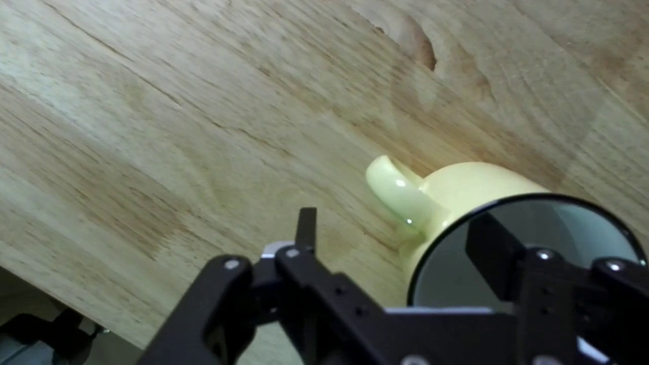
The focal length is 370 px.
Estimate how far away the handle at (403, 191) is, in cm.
16.9
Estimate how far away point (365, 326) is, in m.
0.081
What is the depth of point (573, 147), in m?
0.217
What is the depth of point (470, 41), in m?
0.205
